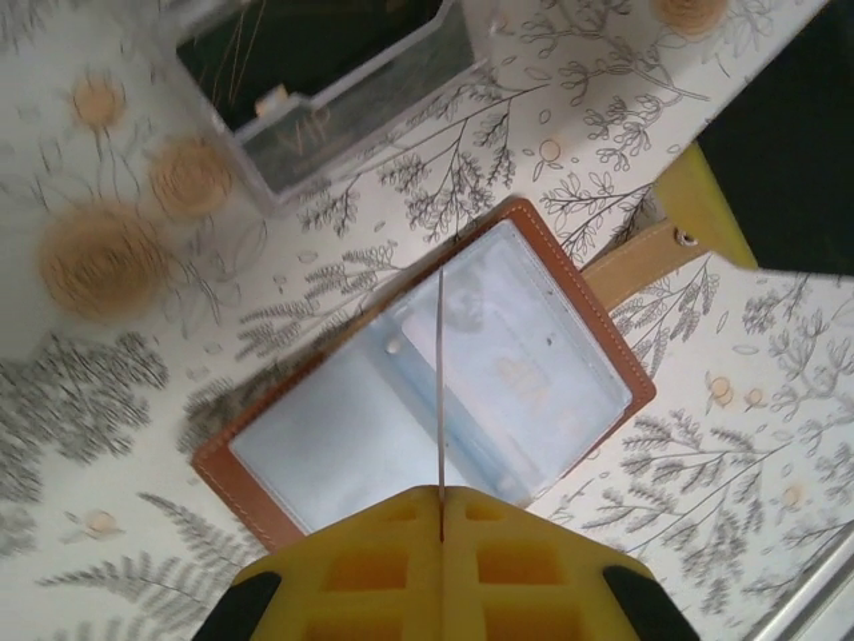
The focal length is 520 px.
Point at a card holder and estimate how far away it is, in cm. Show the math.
Position in the image: (543, 379)
Edge pixels: (275, 548), (590, 292)
Span in pixels = √((590 - 275)² + (548 - 292)²) = 406 px
Actual span ≈ 15.5 cm
Depth = focal length · actual span / span in pixels = 520 · 15.5 / 406 = 19.9 cm
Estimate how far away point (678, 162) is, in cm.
12.4
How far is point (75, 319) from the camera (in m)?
0.18
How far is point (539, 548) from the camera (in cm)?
7.0
